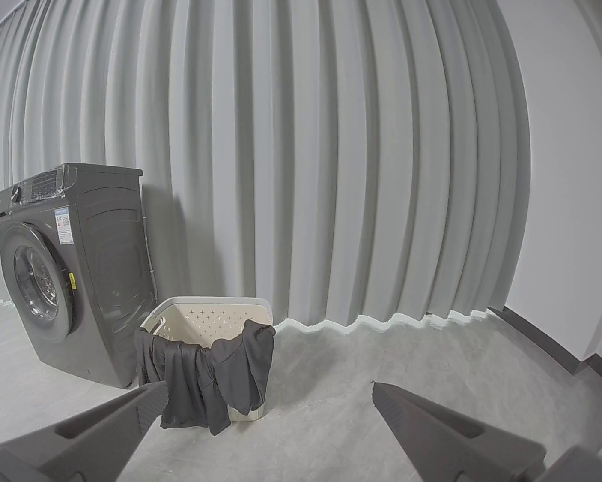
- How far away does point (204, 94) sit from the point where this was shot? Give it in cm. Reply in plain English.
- In this image, the depth of point (204, 94) is roughly 91.4 cm.
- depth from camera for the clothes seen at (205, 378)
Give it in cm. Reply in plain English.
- From the viewpoint of this photo, the clothes seen at (205, 378) is 45.3 cm away.
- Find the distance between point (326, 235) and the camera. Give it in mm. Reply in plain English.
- From the viewpoint of this photo, point (326, 235) is 1076 mm away.
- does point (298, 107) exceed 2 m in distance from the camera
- No.
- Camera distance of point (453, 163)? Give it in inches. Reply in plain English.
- The range from the camera to point (453, 163) is 42.6 in.
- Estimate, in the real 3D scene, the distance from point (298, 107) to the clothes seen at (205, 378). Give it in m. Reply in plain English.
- The Euclidean distance from point (298, 107) to the clothes seen at (205, 378) measures 1.127 m.
